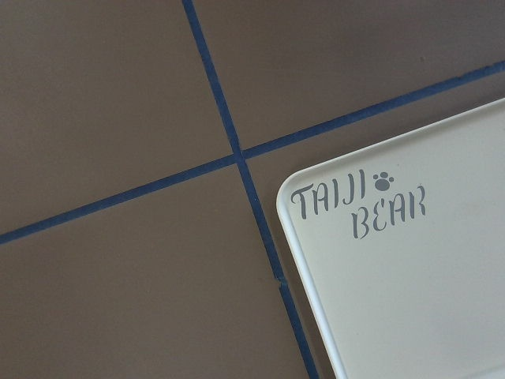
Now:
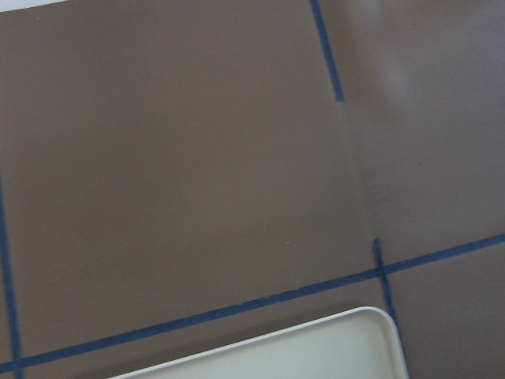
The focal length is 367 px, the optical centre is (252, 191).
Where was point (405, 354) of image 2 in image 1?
out of view
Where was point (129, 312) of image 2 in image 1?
[344, 94]
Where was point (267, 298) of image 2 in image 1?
[494, 65]
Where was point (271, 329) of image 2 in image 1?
[501, 98]
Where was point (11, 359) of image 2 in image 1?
[231, 152]
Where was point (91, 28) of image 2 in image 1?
out of view
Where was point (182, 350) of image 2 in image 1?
[405, 129]
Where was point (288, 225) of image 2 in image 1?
out of view
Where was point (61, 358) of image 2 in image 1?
[280, 146]
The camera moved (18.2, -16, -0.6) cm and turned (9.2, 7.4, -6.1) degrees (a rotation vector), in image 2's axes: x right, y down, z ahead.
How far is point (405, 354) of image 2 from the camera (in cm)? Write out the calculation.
In image 1: out of view, so can't triangulate
Depth ≈ 41.3 cm
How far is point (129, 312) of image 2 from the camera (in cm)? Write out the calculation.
In image 1: (344, 94)
Lens distortion: small
Without the rotation = (344, 94) rotated by (-9.2, -7.4, 6.1) degrees = (299, 164)
Shift in x = 299 − 129 = 170 px
Pixels from centre = 299 − 252 = 47 px
Depth = (focal length × move right − pixels from centre × move ahead) ÷ shift = (367 × 18.2 − 47 × (-0.6)) ÷ 170 = (6679.4 − (-28.2)) ÷ 170 = 6707.6 ÷ 170 = 39.5 cm
